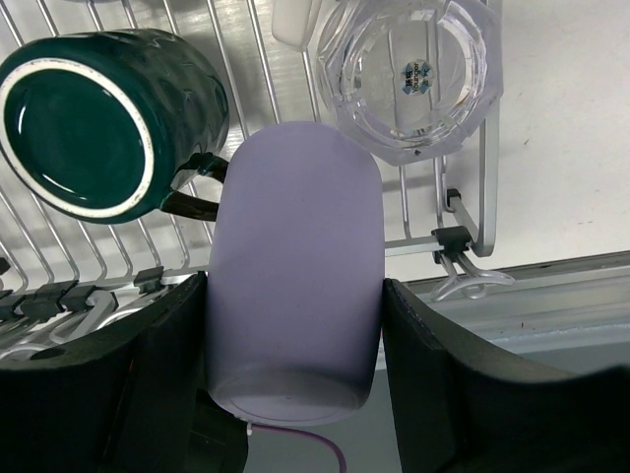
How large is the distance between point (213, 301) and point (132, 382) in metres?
0.049

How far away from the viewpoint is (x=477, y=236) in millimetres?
228

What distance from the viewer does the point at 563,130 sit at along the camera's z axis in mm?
278

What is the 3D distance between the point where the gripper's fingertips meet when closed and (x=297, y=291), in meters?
0.031

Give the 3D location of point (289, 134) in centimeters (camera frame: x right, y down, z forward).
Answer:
(-0.9, -4.1, 15.2)

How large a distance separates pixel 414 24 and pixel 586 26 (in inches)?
7.27

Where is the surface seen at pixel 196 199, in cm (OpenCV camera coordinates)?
(-5.8, -1.9, 18.9)

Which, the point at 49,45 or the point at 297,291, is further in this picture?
the point at 49,45

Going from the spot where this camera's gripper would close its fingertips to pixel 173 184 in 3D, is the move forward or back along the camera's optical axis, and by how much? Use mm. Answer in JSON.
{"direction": "forward", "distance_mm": 32}

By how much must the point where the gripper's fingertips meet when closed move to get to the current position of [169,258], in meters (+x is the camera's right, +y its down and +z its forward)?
(-0.125, 0.000, 0.200)

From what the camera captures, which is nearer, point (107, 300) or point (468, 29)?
point (468, 29)

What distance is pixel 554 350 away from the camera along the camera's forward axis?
0.377m

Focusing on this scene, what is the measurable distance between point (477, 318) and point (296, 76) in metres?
0.270

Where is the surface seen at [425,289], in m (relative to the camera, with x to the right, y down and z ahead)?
(0.103, 0.046, 0.352)

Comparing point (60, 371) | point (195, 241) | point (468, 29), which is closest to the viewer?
point (60, 371)

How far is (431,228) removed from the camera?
322 mm

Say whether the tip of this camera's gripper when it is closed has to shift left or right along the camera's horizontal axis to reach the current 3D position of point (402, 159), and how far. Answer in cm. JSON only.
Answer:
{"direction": "right", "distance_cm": 4.3}

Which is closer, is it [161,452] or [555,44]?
[161,452]

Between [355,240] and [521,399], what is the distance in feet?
0.287

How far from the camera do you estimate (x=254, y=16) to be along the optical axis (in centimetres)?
25.2

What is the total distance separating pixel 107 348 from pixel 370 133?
120 mm

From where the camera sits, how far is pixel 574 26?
9.66 inches

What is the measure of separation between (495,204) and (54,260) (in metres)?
0.374

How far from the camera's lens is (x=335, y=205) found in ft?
0.444

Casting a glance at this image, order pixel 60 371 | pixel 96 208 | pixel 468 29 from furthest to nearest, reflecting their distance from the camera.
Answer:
pixel 96 208, pixel 468 29, pixel 60 371

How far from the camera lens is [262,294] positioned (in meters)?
0.119

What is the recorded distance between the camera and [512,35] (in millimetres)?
250
